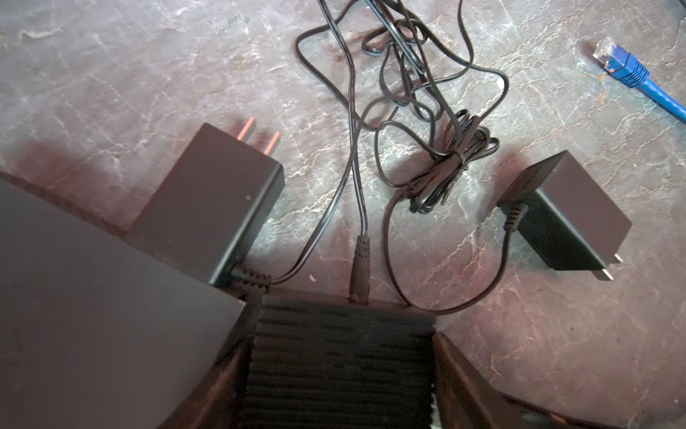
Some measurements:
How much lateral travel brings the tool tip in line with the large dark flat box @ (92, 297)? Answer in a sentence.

The lateral offset of the large dark flat box @ (92, 297) from the gripper fingertips is 78 mm left.

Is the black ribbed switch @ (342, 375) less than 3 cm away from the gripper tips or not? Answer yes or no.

yes

